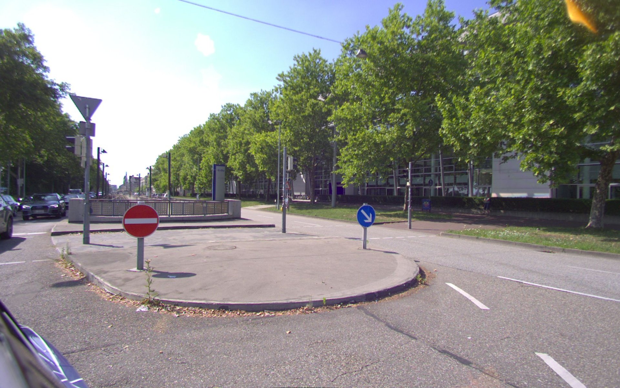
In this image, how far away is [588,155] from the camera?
1515 cm

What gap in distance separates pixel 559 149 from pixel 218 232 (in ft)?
46.7

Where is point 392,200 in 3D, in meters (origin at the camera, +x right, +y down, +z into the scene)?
(10.14, 0.87, 37.47)

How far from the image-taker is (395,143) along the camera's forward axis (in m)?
24.1

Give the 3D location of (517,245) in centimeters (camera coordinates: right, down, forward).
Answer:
(794, 189, 1203)

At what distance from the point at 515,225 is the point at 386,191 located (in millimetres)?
36356

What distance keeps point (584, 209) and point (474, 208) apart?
7.76 metres

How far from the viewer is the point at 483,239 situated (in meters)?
13.1

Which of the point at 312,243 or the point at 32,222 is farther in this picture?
the point at 32,222

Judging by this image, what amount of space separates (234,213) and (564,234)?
1622cm

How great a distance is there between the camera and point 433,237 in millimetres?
14048

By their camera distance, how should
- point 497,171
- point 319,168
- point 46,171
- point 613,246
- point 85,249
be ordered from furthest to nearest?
point 46,171 → point 319,168 → point 497,171 → point 613,246 → point 85,249

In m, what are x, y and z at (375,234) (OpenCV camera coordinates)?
(3.17, 1.82, 14.63)

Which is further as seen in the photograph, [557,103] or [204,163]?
[204,163]

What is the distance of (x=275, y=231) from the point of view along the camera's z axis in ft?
48.1

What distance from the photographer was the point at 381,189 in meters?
56.9

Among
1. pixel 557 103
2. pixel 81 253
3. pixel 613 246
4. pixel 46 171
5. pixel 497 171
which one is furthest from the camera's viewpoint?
pixel 46 171

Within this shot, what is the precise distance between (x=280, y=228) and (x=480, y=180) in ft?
116

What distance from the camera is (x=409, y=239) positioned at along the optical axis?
1285cm

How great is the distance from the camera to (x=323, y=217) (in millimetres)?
23577

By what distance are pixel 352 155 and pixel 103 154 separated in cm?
2936

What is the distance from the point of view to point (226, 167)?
56.2 m
